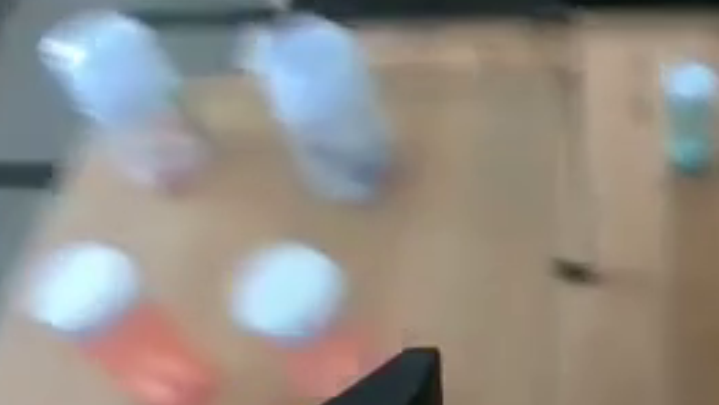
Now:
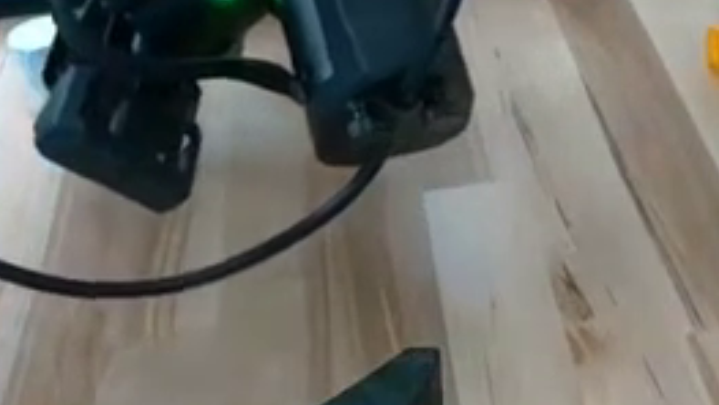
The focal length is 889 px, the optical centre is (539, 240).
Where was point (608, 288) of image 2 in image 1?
out of view
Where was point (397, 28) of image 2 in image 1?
moved
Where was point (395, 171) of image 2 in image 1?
out of view
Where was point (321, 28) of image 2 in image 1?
moved
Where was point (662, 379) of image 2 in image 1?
out of view
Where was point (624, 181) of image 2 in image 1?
out of view
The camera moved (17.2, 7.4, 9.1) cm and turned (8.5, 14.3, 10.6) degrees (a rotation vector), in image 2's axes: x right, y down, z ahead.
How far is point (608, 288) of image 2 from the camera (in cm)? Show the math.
In image 1: out of view, so can't triangulate
Depth ≈ 35.5 cm
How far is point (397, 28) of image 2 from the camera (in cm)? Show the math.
In image 1: it moved, so can't triangulate
Depth ≈ 25.1 cm
